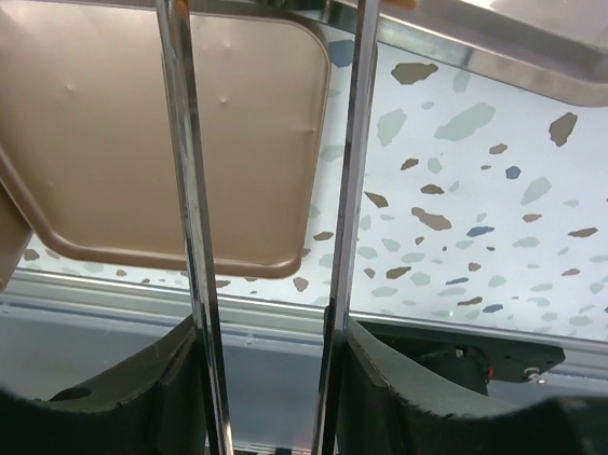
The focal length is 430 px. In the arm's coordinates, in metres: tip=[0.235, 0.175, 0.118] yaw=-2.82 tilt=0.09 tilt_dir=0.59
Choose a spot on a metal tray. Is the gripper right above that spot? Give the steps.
Metal tray: pixel (55, 84)
Spot straight below the gripper: (290, 131)
Gap right in the image ≈ -0.116 m
Gap up in the image ≈ 0.023 m
Image right, in the arm's axes = (cos(yaw), sin(yaw)) = (cos(-2.82), sin(-2.82)) = (-0.949, -0.316)
Image up, in the arm's axes = (-sin(yaw), cos(yaw)) = (0.316, -0.949)
Move = gap right * image right + gap up * image up = -0.116 * (-0.949, -0.316) + 0.023 * (0.316, -0.949) = (0.117, 0.015) m
Target = tip + move = (0.235, 0.175) + (0.117, 0.015) = (0.352, 0.190) m
Length of the move = sqrt(0.117^2 + 0.015^2) = 0.118 m
Lined up (within 0.02 m)? 0.118 >= 0.02, so no
